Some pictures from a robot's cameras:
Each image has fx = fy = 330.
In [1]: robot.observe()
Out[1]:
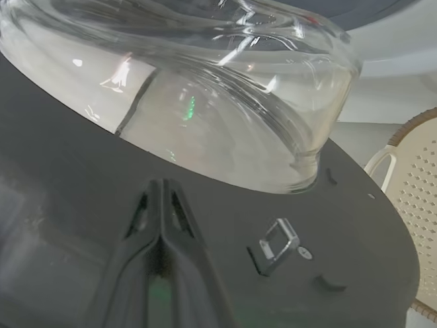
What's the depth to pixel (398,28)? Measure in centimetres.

The depth is 35.1 centimeters.

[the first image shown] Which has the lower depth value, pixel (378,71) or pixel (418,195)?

Going with pixel (378,71).

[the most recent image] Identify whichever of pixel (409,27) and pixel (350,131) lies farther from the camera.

Pixel (350,131), by depth.

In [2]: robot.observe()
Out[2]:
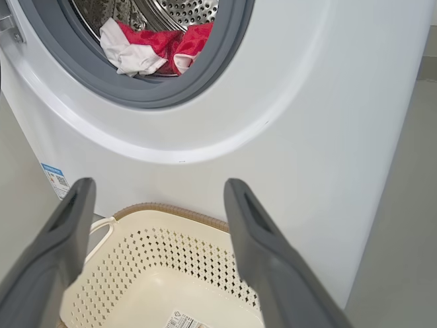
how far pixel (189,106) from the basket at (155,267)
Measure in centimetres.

Around 32.6 centimeters.

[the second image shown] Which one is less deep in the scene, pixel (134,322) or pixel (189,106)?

The closer one is pixel (189,106).

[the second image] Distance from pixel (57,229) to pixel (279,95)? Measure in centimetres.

~29.7 centimeters

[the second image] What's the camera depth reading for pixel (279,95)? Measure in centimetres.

The depth is 34.4 centimeters.

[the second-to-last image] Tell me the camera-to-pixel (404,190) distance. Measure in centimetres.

I'd say 50.5 centimeters.

